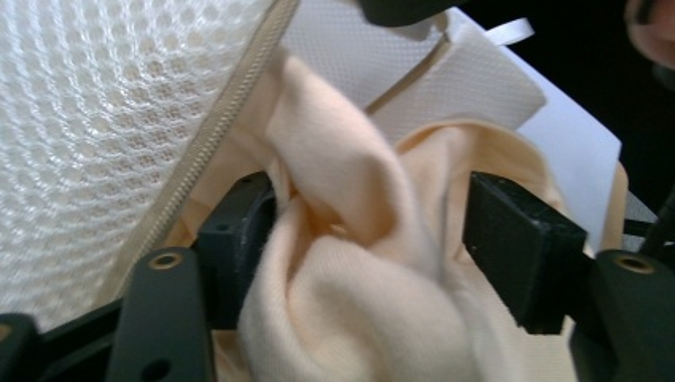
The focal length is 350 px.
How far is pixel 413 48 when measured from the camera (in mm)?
183

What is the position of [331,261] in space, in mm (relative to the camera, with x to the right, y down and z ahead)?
(-1, 17, 82)

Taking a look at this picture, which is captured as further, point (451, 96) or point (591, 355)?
point (451, 96)

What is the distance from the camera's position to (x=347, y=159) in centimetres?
8.5

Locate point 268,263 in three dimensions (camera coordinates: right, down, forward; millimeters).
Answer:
(-16, 17, 81)

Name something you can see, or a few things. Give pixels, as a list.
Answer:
- garment (351,239)

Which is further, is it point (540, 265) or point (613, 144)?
point (613, 144)

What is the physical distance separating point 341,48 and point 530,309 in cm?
15.1

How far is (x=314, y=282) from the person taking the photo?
80 mm

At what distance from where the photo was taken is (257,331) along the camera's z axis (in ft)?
0.234

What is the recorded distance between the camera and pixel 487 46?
7.32 inches

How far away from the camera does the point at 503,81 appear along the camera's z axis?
18.9cm

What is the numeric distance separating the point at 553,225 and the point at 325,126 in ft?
0.180

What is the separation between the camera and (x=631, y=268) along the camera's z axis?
0.064m

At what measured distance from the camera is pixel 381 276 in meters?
0.077

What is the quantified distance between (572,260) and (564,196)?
228mm

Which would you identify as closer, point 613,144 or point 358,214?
point 358,214

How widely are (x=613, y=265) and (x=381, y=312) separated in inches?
1.79
